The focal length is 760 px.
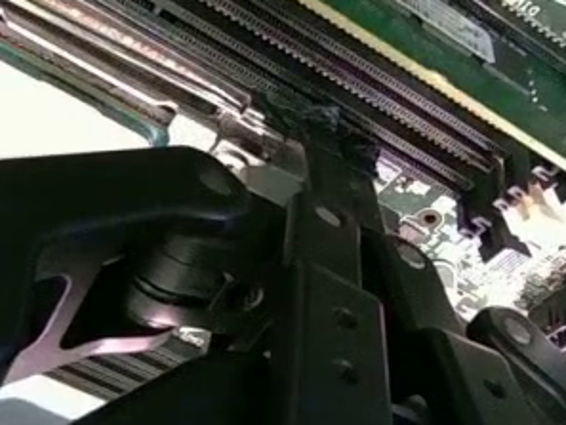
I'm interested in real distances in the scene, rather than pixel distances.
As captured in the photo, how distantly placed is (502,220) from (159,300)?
0.231 feet

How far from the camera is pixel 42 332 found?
92 millimetres

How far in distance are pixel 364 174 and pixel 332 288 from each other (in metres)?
0.05

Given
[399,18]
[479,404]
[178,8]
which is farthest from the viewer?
[178,8]

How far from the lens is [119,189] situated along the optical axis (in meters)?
0.10

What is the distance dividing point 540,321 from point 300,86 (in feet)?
0.27

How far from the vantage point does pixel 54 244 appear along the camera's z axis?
86 mm

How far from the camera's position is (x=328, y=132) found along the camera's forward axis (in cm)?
14.8

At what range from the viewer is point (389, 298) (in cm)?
11.1

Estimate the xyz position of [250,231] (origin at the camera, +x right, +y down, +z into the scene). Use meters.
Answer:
(-0.005, 0.003, 0.113)

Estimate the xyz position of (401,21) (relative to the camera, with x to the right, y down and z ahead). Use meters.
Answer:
(0.016, -0.027, 0.105)

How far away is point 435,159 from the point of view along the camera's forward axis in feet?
0.49

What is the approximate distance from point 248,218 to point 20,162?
0.03 meters

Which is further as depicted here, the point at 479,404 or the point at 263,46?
the point at 263,46

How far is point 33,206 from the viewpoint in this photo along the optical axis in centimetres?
8.8

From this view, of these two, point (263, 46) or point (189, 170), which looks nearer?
point (189, 170)

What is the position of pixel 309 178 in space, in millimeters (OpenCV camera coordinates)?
(4, -6, 129)

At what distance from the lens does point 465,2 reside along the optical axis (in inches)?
4.90

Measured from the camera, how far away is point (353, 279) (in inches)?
4.06

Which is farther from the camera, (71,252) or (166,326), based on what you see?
(166,326)

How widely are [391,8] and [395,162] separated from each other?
0.05 m

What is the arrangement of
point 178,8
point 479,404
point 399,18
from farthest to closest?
point 178,8 > point 399,18 > point 479,404
